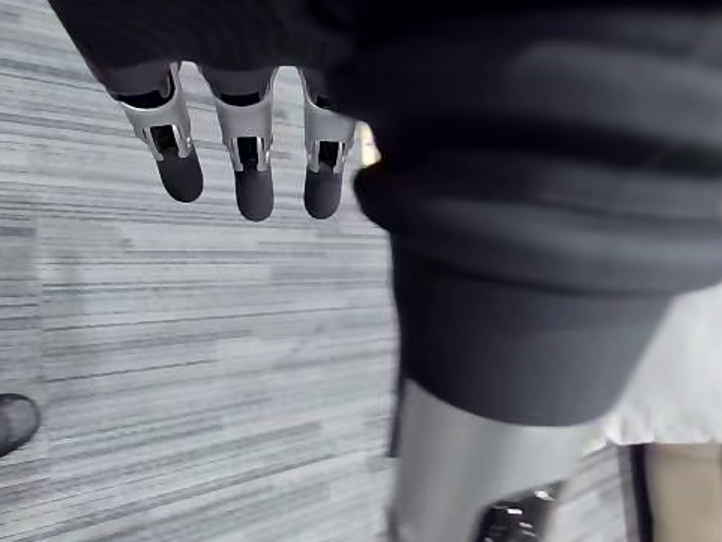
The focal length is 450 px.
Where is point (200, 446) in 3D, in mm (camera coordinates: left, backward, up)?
(214, -594, -233)

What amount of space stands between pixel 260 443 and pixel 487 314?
0.644 m

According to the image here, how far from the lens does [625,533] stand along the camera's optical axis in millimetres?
1177

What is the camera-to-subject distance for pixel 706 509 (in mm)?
1148

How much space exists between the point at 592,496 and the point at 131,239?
115.1 centimetres

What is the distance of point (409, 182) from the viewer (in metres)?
0.061

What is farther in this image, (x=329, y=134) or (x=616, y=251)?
(x=329, y=134)

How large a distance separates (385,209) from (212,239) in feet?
1.965

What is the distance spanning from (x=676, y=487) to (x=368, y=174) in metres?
1.501

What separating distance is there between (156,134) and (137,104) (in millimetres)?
21

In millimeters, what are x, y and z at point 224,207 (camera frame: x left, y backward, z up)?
(196, -639, 90)

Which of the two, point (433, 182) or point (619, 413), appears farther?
point (619, 413)

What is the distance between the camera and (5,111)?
1.673ft

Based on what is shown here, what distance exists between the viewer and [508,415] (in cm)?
6.6

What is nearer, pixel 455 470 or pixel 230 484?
pixel 455 470

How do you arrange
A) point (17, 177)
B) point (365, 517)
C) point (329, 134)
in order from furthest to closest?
point (365, 517) → point (17, 177) → point (329, 134)

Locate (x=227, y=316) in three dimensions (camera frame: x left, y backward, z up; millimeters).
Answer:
(188, -627, -63)

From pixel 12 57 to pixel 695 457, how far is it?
1.565 m

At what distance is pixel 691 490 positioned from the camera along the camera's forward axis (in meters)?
1.174

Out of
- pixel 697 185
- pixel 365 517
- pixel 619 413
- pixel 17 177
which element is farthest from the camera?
pixel 619 413

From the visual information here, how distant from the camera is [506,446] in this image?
0.068 meters

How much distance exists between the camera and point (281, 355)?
2.190 ft

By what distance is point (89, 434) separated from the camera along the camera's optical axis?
1.732 ft
